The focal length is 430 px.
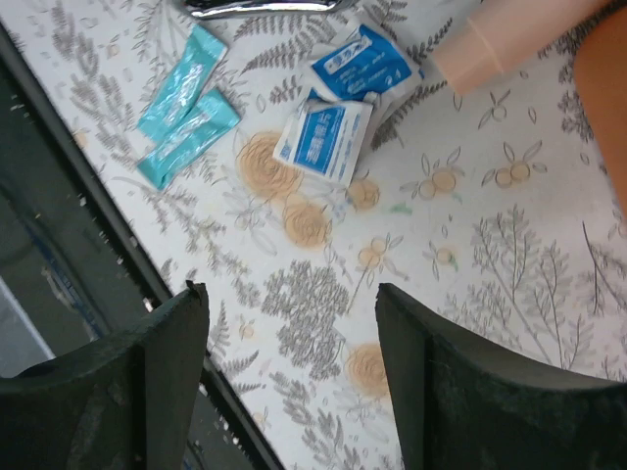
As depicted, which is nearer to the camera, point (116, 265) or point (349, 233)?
point (349, 233)

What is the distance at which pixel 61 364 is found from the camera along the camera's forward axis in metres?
0.077

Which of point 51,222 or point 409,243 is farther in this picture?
point 51,222

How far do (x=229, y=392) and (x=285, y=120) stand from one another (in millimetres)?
203

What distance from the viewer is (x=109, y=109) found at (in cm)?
26.9

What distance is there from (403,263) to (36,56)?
0.894 feet

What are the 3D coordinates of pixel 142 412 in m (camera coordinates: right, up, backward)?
(-0.035, -0.036, -0.083)

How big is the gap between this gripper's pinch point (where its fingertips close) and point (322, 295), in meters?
0.122

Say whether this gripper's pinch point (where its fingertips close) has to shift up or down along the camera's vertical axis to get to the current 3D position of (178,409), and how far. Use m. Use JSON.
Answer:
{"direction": "down", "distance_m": 0.026}

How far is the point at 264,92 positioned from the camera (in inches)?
9.46

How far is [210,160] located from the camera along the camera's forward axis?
0.261 metres

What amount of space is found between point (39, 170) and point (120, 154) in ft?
0.243

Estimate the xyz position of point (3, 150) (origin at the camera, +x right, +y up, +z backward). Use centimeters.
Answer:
(-22.9, 6.3, -30.0)

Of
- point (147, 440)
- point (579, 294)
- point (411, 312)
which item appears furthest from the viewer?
point (579, 294)

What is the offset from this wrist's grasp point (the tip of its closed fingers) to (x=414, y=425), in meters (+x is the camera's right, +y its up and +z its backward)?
(0.032, -0.026, 0.047)

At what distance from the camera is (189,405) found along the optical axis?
12.0 centimetres

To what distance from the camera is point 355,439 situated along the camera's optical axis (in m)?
0.297

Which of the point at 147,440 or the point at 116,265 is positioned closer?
the point at 147,440

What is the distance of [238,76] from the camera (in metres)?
0.241

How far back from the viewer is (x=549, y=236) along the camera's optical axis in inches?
8.85

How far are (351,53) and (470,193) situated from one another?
0.313 ft

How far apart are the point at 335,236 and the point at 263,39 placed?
0.118 meters

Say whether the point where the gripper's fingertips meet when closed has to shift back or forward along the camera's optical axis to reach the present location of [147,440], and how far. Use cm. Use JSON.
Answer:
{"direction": "back", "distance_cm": 6.3}

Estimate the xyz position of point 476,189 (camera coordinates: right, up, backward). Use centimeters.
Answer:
(8.6, 2.4, -22.7)

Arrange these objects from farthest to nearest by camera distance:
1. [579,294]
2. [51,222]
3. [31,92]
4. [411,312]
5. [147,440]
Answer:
[51,222], [31,92], [579,294], [411,312], [147,440]

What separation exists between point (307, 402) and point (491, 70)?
23.5cm

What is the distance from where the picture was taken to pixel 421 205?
237mm
